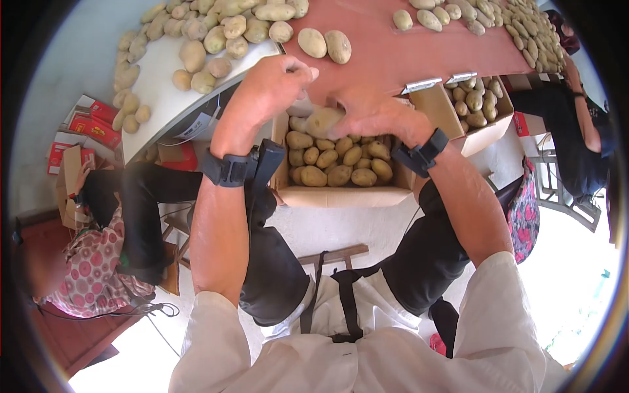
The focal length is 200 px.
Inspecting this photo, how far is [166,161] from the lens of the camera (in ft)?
1.89

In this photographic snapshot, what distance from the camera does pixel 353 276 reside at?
0.44 m

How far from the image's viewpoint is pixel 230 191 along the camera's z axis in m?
0.21

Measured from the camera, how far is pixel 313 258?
78.1 centimetres

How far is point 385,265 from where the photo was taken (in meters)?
0.42

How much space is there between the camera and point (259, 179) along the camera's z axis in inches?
9.52

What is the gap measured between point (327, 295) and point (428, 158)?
36.0cm

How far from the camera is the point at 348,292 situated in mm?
392

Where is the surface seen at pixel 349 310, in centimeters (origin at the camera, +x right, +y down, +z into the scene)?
(6.9, 22.3, 35.6)

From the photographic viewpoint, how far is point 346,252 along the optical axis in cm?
79.4

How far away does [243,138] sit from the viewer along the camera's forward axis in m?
0.18

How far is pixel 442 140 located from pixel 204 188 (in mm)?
286

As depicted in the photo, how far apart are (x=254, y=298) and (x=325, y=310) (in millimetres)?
147

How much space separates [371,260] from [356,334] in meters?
0.51

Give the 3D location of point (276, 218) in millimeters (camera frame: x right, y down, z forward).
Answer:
(-159, 82, 819)

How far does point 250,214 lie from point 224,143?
12.9cm

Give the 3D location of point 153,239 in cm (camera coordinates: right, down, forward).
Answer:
(-58.0, 14.3, 53.7)
